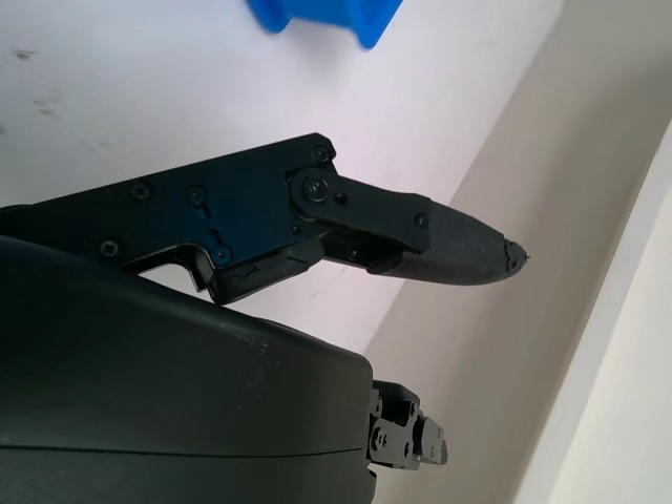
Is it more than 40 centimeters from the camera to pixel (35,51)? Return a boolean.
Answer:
False
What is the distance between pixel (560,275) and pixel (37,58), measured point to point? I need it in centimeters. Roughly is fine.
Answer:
Approx. 53 centimeters
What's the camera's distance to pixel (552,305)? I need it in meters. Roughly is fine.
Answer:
Approx. 0.50 meters
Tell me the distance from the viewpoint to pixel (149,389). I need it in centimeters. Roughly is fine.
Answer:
Approx. 6 centimeters
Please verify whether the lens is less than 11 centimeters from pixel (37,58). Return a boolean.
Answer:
False
